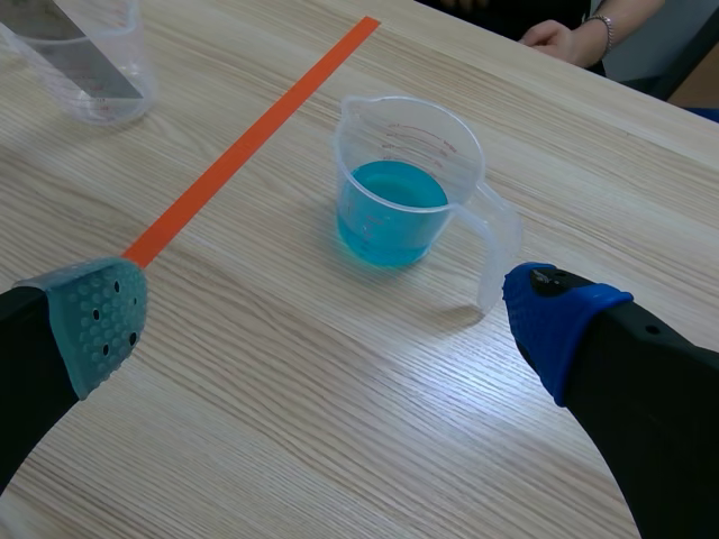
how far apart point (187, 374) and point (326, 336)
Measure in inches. 3.5 in
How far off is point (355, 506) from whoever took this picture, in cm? 24.5 cm
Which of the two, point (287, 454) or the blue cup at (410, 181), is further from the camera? the blue cup at (410, 181)
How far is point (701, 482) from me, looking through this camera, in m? 0.063 m
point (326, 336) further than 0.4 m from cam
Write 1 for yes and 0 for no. 0
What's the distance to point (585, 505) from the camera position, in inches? 10.2 in
